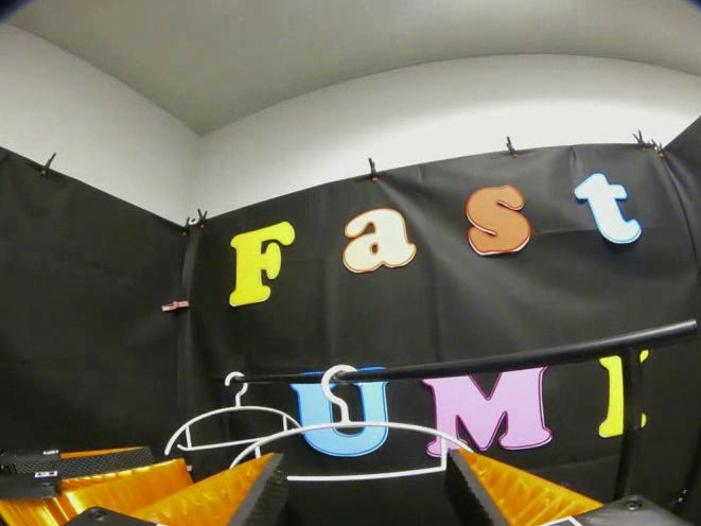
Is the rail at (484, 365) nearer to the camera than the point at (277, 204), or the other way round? The rail at (484, 365).
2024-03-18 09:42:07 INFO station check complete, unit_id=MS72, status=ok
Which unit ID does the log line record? MS72
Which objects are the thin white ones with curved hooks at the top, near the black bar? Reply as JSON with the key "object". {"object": "clothes hangers"}
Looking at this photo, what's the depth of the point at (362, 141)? About 1669 mm.
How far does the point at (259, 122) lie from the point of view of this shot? About 2094 mm.
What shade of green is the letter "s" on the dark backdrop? The letter "s" isn't green; it is orange-brown.
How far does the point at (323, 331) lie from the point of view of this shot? About 962 mm.
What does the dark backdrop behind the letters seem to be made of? Black fabric or similar sheeting
